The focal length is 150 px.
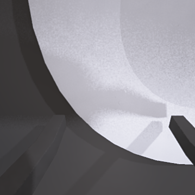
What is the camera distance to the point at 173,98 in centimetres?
12.2

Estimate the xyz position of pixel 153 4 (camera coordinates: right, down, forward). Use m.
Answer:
(0.036, -0.059, 0.093)

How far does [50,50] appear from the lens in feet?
0.33

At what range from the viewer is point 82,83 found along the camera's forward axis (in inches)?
4.37

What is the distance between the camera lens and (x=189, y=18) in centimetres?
9.5

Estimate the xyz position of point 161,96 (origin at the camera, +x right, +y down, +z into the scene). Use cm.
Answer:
(5.3, -0.1, 12.2)

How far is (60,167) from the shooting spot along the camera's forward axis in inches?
6.94

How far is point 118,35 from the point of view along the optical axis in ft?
0.34

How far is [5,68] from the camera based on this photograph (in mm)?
124

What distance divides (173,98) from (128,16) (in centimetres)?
7.3

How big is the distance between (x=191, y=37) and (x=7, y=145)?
19.7 centimetres

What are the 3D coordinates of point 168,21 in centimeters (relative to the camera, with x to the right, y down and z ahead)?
(4.7, -5.0, 9.7)

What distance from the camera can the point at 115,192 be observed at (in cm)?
19.1

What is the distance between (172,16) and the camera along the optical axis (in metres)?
0.10
